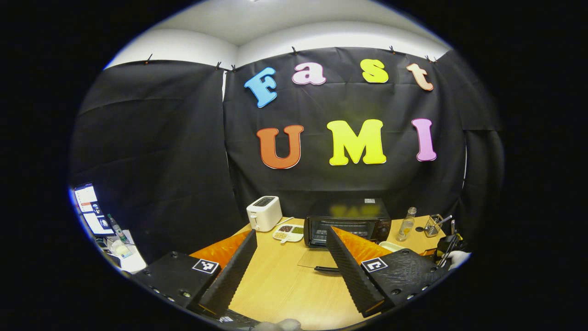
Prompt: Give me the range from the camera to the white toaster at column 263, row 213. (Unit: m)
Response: 0.648 meters

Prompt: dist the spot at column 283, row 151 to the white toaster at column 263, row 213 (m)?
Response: 0.432 meters

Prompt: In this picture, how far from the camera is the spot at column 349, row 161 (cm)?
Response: 77.6 centimeters

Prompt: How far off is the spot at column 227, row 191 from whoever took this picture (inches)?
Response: 37.2 inches

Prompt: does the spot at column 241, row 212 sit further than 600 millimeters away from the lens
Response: Yes

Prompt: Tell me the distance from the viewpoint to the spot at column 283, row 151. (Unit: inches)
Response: 34.5 inches

